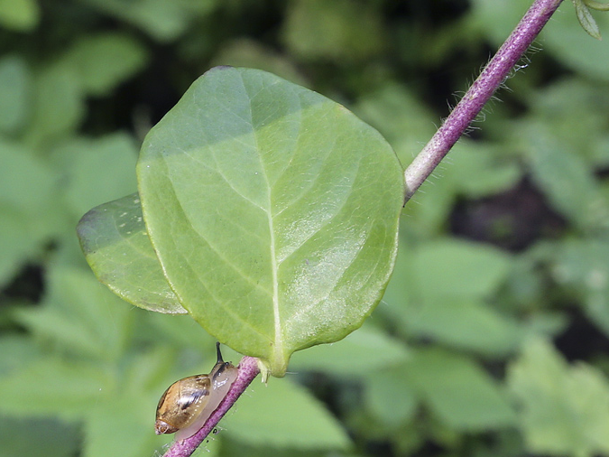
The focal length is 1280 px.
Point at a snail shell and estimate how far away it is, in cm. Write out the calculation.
Pixel: (194, 397)
Edge pixels: (157, 432), (233, 363)
Size in the image = sqrt((233 - 157)^2 + (432 - 363)^2) = 103 px
Physical size: about 1.4 cm
Distance = focal length * physical size / size in the image = 1280 * 1.4 / 103 = 17.4 cm
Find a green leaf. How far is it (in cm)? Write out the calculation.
Pixel: (270, 213)
Edge pixels: (207, 74), (330, 340)
Size in the image = sqrt((330 - 207)^2 + (340 - 74)^2) = 293 px
Physical size: about 4.1 cm
Distance = focal length * physical size / size in the image = 1280 * 4.1 / 293 = 17.9 cm
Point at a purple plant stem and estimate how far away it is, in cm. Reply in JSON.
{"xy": [191, 439], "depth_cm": 17.5}
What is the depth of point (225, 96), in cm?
18.3
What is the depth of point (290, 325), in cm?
17.6
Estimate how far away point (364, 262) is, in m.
0.177
